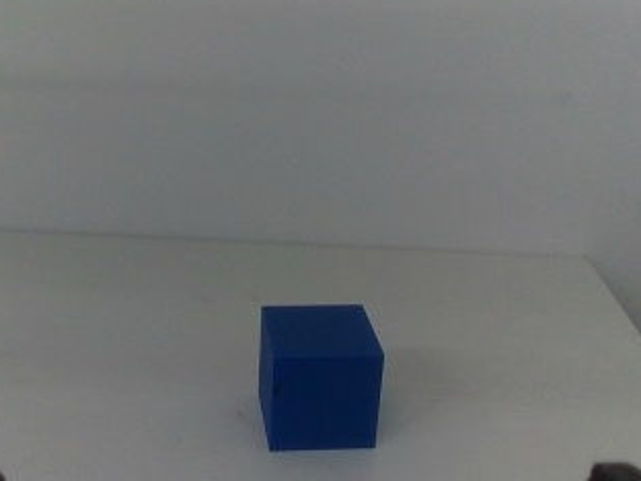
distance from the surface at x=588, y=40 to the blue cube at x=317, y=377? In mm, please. about 328 millimetres
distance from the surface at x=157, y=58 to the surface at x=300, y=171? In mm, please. about 124 millimetres
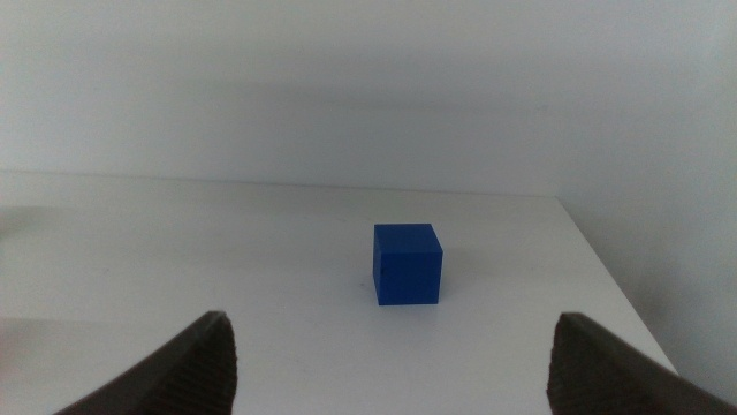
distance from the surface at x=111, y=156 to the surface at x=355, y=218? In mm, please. about 337 millimetres
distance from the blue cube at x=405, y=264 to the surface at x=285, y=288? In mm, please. about 112 millimetres
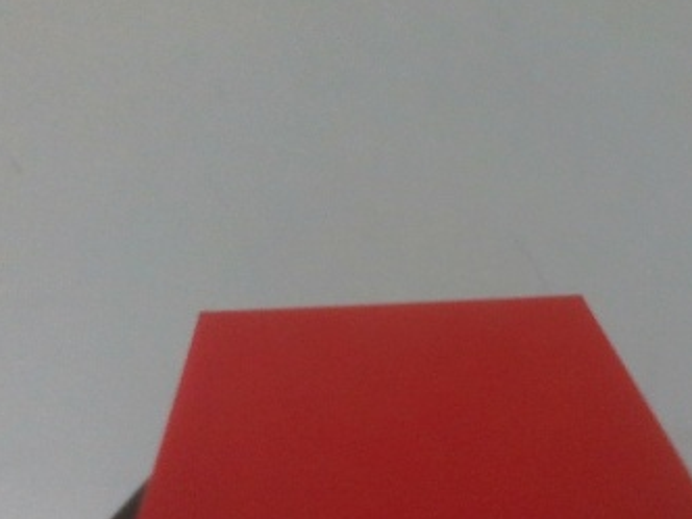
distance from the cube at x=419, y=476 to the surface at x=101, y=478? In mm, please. about 169 millimetres
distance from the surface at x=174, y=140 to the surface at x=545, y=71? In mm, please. about 85 millimetres
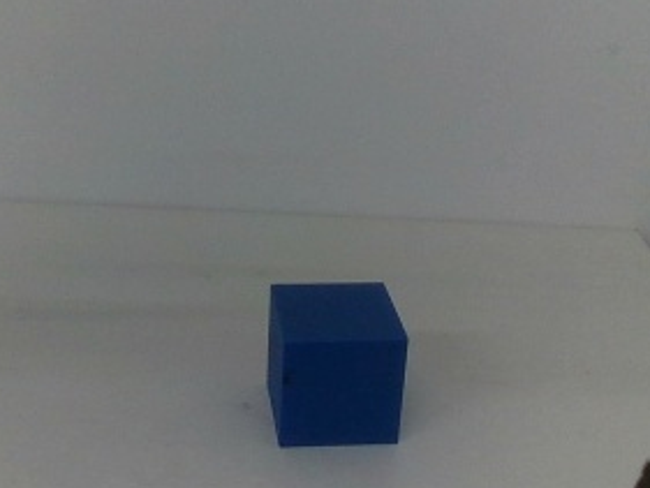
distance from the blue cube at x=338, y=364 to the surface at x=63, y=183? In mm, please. about 311 millimetres
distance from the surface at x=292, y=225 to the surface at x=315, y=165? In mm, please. about 41 millimetres
